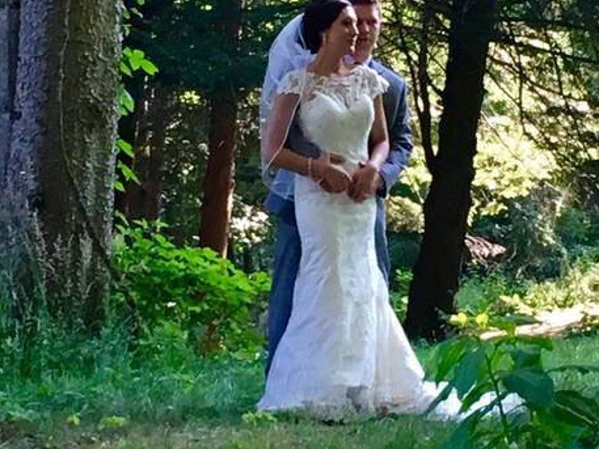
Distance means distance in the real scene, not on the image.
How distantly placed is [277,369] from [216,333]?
4215mm

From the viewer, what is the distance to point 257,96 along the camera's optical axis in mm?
19913

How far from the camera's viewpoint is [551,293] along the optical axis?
86.8 feet

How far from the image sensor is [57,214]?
9.35 metres

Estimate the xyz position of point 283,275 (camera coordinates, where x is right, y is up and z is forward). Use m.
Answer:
(-0.09, -0.30, 7.75)

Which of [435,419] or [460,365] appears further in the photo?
[435,419]

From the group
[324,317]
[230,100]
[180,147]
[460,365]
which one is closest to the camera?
[460,365]

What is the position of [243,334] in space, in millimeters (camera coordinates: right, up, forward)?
(-512, -998, 12057)

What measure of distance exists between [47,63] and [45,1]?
428 mm

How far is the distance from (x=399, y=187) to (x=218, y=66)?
7069mm

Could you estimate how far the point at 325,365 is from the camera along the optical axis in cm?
729

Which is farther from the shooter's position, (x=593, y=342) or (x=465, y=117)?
(x=465, y=117)

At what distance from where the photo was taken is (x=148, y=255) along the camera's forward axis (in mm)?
11986

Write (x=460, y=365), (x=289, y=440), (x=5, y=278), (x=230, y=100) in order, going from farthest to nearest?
(x=230, y=100) → (x=5, y=278) → (x=289, y=440) → (x=460, y=365)

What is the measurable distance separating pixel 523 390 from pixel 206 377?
17.2ft

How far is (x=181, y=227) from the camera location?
2766 cm

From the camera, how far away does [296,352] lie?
24.3 ft

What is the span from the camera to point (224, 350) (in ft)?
36.6

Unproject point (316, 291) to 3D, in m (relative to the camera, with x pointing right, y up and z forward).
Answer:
(0.10, -0.37, 7.47)

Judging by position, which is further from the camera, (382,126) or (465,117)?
(465,117)

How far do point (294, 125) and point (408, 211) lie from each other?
1875cm

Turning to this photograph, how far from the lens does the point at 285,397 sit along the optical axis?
7.26m

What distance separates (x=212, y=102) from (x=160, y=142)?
3.27m
